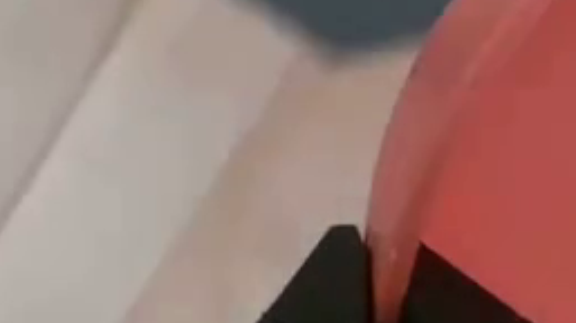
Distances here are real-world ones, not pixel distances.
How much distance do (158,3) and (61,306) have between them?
0.334ft

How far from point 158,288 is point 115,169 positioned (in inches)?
1.72

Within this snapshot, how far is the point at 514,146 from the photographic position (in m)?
0.118

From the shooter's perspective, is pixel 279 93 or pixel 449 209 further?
pixel 279 93

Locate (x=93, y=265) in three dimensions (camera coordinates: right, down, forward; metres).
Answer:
(-0.062, 0.033, 0.233)

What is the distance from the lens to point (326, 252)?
0.311ft

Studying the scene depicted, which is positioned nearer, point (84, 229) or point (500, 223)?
point (500, 223)

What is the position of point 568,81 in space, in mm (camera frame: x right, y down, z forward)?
(46, -13, 117)

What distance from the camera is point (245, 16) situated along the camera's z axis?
0.215m

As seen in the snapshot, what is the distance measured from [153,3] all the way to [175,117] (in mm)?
35

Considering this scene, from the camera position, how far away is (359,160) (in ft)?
0.783

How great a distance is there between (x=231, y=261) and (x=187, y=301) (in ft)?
0.067

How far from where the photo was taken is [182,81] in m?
0.218

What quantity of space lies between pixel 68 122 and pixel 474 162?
138mm

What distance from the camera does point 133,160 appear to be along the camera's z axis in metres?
0.223

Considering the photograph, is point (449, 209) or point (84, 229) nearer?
point (449, 209)

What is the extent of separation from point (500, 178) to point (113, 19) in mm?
130

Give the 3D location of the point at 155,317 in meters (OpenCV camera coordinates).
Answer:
(-0.044, 0.051, 0.244)

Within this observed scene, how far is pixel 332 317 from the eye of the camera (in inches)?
2.97

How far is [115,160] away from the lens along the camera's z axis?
0.729ft

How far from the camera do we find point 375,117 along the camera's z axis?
0.235m
